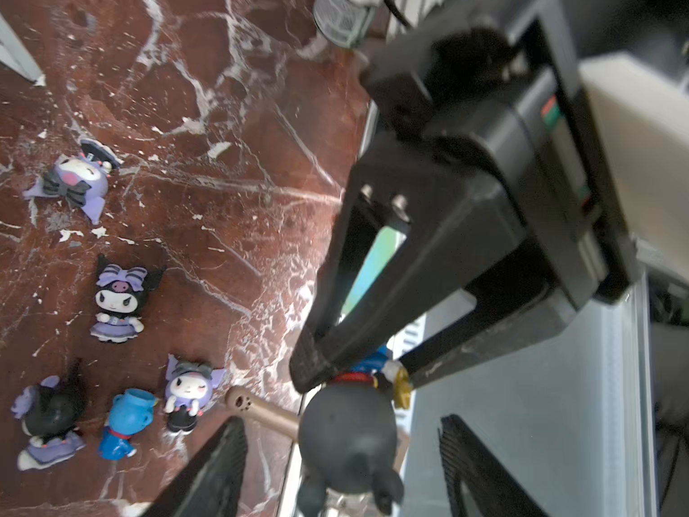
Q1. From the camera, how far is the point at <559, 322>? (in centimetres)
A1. About 9.1 centimeters

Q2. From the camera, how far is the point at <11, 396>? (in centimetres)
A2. About 23.5 centimeters

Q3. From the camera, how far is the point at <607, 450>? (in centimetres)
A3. About 44.9 centimeters

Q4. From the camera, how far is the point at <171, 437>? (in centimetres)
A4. About 26.7 centimeters

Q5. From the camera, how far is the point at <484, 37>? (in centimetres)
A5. About 6.0 centimeters

